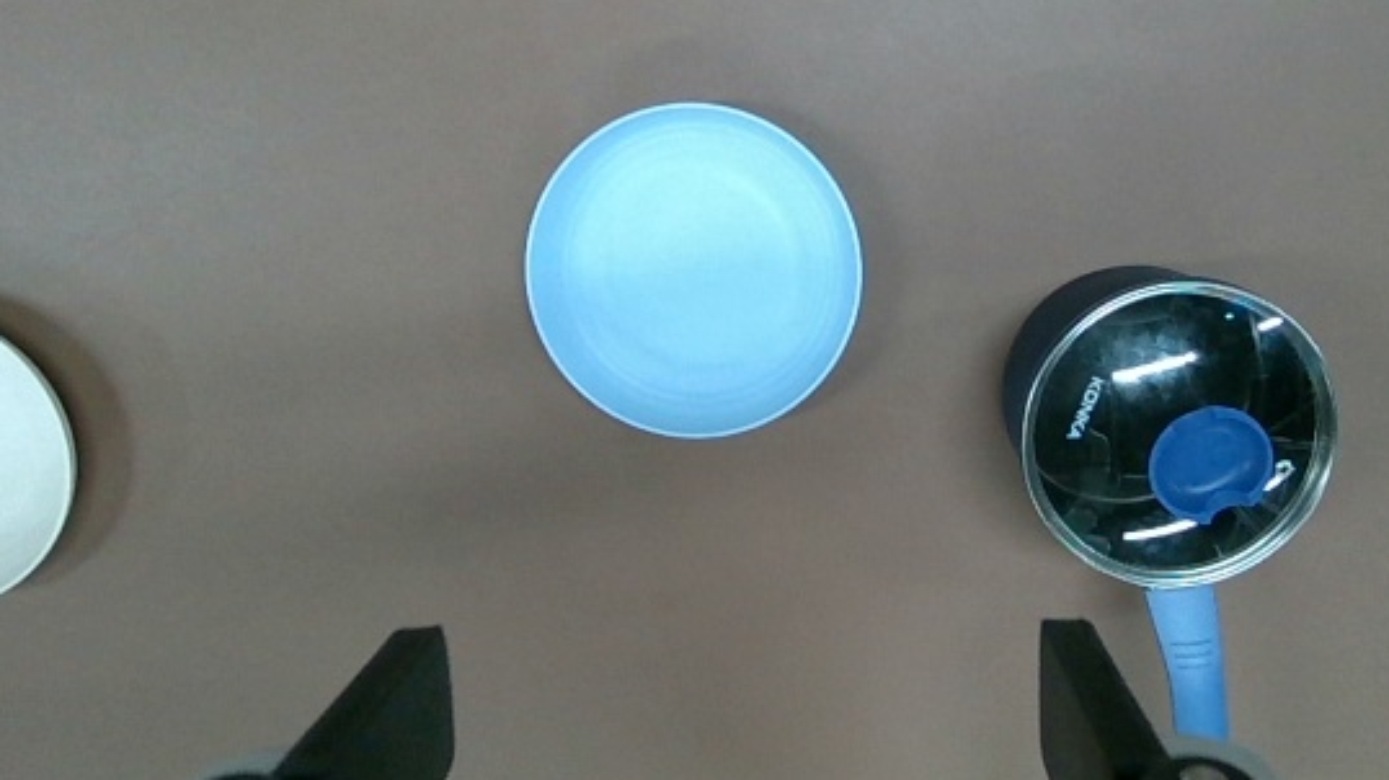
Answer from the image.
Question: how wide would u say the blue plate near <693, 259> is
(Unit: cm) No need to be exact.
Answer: Approximately 20 cm.

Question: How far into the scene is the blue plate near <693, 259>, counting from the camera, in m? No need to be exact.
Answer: Approximately 0.62 m.

